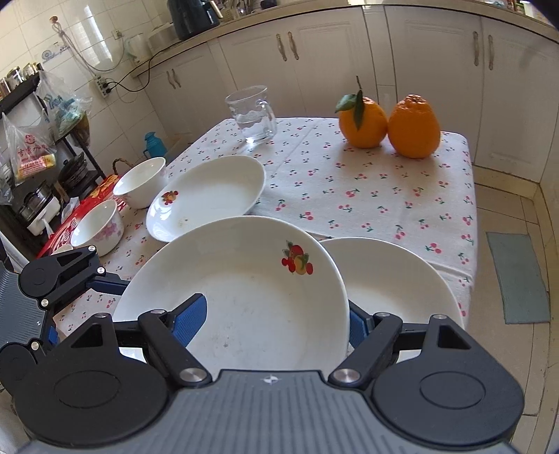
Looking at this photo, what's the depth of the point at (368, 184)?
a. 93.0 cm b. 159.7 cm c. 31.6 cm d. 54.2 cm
c

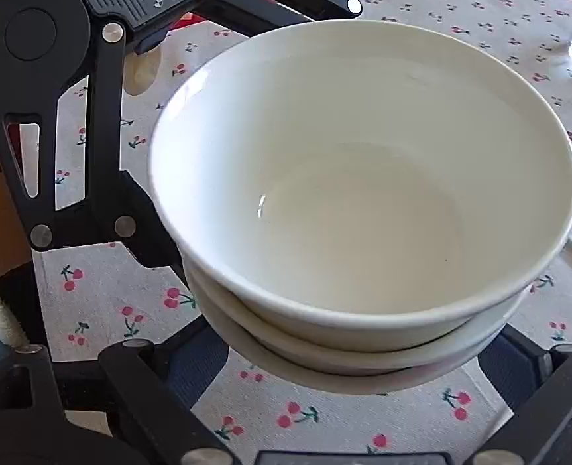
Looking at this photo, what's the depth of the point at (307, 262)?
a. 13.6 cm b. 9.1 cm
a

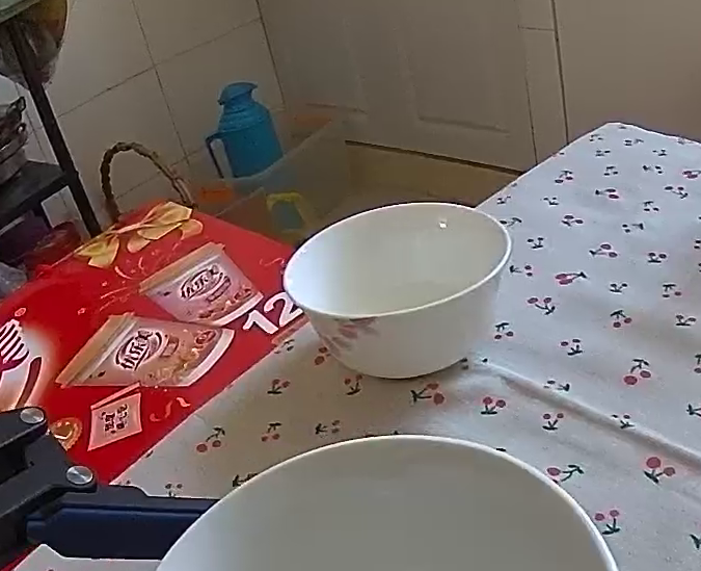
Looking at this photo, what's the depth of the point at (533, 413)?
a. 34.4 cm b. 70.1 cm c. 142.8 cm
a

